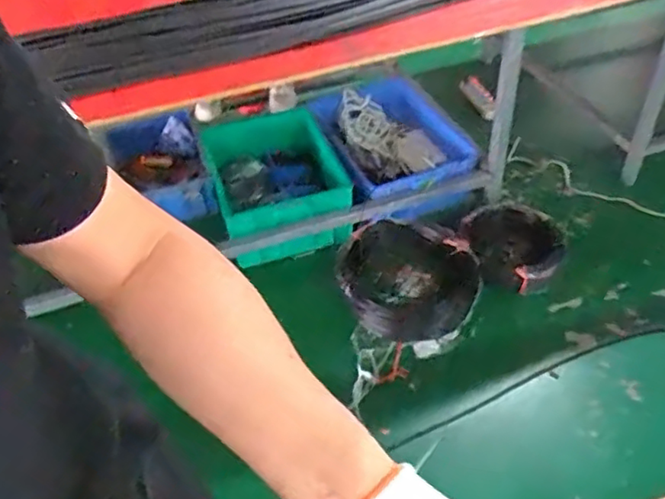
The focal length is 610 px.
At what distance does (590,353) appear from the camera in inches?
65.05

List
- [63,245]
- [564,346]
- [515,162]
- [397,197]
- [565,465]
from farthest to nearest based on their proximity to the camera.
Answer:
1. [515,162]
2. [397,197]
3. [564,346]
4. [565,465]
5. [63,245]

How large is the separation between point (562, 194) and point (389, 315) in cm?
80.9

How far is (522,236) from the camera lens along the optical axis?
1.89 metres

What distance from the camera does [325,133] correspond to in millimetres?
2253

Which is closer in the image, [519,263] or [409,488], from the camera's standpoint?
[409,488]

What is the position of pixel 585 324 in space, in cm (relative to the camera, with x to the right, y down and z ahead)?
(71.2, 21.2, 171.2)

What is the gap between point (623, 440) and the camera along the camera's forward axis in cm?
144.6

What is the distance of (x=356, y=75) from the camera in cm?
257.9

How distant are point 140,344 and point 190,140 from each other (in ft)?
6.05

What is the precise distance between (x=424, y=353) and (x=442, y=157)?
744 mm

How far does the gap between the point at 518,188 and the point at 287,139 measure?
2.766 ft

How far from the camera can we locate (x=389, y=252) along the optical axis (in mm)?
1908

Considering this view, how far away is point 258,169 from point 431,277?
0.75 m

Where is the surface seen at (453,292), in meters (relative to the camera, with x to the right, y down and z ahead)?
(0.363, 0.129, 1.824)

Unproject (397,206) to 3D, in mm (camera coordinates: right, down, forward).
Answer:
(211, -139, 1964)

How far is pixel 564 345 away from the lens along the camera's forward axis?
1.66 metres

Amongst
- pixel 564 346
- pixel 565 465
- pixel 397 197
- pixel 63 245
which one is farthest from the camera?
pixel 397 197

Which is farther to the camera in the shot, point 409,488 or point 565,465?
point 565,465

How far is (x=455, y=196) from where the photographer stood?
200.7 cm

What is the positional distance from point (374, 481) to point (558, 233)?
5.546ft

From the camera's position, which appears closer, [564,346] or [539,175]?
[564,346]

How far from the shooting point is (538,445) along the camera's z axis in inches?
58.22
